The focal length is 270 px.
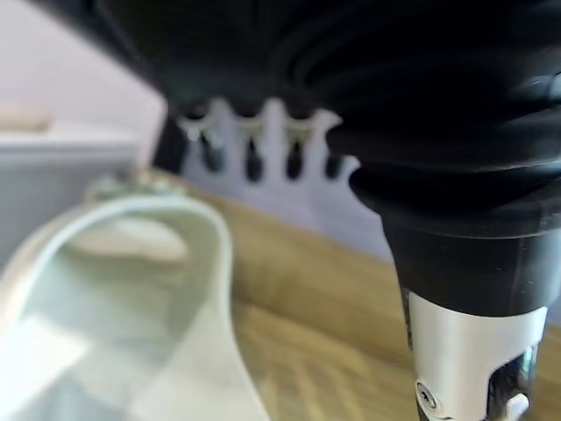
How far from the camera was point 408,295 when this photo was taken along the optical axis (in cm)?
10.4

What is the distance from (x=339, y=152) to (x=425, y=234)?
0.036m

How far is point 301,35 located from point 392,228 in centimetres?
6.2

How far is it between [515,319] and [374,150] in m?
0.071

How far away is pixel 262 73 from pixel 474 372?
122mm

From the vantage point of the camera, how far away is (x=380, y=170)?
0.259 ft

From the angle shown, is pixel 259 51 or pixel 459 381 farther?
pixel 459 381

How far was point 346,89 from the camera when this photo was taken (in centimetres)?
6.5

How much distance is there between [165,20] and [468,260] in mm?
103

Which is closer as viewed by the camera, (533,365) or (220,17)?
(220,17)

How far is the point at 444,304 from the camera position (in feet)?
0.306

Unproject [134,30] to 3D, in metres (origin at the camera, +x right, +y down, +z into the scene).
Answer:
(-0.039, -0.050, 0.070)

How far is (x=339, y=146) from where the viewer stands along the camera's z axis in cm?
7.6

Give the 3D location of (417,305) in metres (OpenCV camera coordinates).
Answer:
(0.048, 0.029, 0.102)

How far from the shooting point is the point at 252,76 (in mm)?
80

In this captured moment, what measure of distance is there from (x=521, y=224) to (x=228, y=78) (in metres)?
0.087

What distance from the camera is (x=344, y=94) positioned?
6.7cm

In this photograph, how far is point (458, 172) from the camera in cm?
6.2

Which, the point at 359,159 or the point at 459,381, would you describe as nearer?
the point at 359,159

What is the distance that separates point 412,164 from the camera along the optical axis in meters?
0.065

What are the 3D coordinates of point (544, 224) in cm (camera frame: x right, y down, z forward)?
(6.1, 0.0, 6.5)
